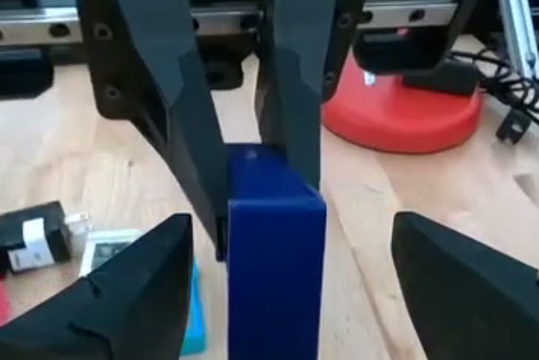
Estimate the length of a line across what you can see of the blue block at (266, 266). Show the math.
True span ≈ 1.6 cm
Opposite edges: (226, 265), (322, 268)
Span in pixels = sqrt((322 - 226)^2 + (268 - 265)^2) = 96 px
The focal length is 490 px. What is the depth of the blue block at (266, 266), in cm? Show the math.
Distance = focal length * true span / span in pixels = 490 * 1.6 / 96 = 8.2 cm
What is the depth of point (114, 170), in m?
0.394
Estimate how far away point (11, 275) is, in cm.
31.2
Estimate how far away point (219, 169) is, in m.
0.117
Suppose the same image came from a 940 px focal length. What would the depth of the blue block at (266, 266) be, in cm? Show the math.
Distance = focal length * true span / span in pixels = 940 * 1.6 / 96 = 15.7 cm
